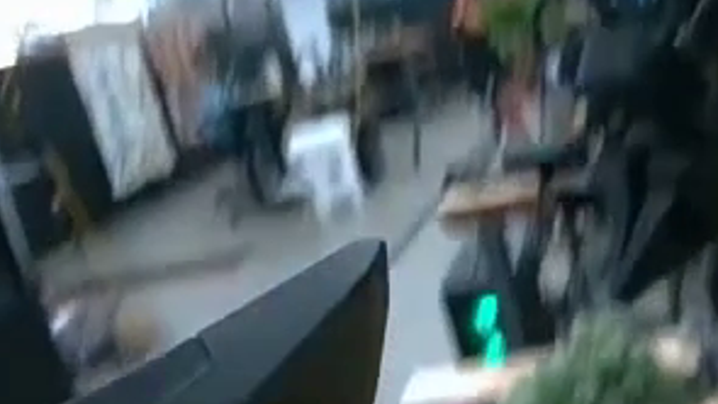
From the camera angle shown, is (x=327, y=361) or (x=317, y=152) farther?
(x=317, y=152)

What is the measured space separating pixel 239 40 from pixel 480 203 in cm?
425.4

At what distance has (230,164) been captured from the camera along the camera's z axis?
5.976 m

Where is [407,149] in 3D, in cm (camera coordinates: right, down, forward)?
(36.6, -38.2, 576.2)

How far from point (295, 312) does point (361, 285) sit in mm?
11

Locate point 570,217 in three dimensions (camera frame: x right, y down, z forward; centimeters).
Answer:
(13.4, 1.0, 48.7)

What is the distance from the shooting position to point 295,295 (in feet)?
0.286

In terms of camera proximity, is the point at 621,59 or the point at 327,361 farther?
the point at 621,59

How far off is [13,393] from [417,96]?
322.7 cm

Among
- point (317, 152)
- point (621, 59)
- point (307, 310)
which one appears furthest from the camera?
point (317, 152)

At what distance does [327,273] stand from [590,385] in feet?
1.730

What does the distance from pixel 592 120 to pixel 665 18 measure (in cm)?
7.0

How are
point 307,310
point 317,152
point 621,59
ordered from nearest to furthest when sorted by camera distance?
point 307,310 < point 621,59 < point 317,152

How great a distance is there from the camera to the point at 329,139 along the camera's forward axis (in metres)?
5.570

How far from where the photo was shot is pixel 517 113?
6.682 ft

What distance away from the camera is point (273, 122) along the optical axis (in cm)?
583.9

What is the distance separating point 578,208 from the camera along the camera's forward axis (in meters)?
0.475

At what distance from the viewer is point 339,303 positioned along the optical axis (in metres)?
0.087

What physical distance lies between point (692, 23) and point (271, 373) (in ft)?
1.259

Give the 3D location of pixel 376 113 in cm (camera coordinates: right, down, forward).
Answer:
(13.7, -64.2, 573.7)

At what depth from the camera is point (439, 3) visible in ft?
18.020

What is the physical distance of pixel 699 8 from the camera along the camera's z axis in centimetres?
38.9
